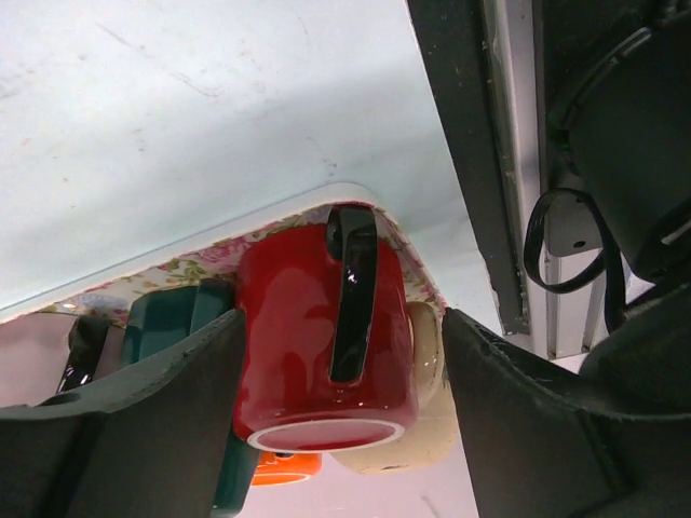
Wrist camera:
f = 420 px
Sweeping left in the camera image, does the gripper travel toward or away from the green mug seen at <164, 317>?
Toward
Using top-left origin pixel coordinates, which of the green mug seen at <164, 317> or the orange cup seen at <279, 468> has the minimum vertical coordinate?
The green mug
In pixel coordinates, is x of the green mug seen at <164, 317> minus x of the orange cup seen at <279, 468> positive or negative?
Negative
If the gripper swept sideways toward the orange cup seen at <279, 468>, which of its sides, right or left, would the gripper reach last, as seen from the camera?
Left
Treating the picture as a map oriented with north at the top, which is further south: the green mug seen at <164, 317> or the orange cup seen at <279, 468>?
The orange cup
